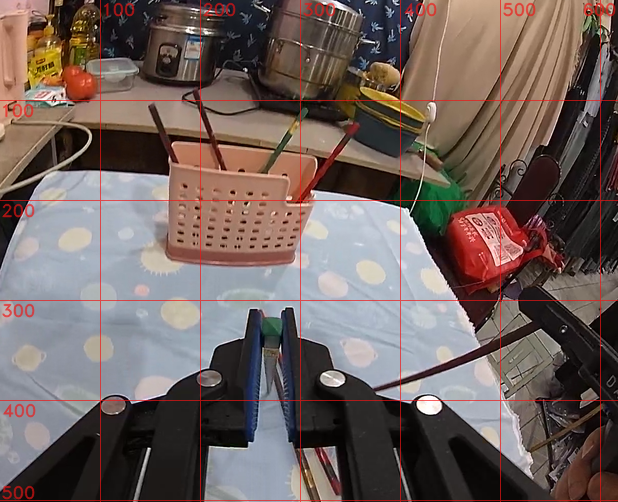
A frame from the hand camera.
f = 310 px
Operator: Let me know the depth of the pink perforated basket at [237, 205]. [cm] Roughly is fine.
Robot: around 36 cm
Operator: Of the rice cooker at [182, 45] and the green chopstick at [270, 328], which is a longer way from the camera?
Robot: the rice cooker
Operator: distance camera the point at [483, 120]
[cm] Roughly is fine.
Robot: around 115 cm
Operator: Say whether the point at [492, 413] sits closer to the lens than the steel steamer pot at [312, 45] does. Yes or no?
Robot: yes
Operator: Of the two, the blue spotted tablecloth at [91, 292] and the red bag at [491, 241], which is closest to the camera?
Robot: the blue spotted tablecloth
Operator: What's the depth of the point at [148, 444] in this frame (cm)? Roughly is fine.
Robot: around 6 cm
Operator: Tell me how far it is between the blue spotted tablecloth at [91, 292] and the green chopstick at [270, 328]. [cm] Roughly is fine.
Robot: around 31 cm
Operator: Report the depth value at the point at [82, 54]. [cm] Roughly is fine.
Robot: around 63 cm
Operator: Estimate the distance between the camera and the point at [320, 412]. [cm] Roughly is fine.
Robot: around 7 cm
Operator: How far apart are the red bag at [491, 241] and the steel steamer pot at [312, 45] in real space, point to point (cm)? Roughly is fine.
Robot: around 91 cm
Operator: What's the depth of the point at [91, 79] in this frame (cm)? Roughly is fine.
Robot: around 56 cm
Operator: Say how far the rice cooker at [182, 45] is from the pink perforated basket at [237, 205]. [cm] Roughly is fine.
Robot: around 68 cm
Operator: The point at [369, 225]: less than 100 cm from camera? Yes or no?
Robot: yes
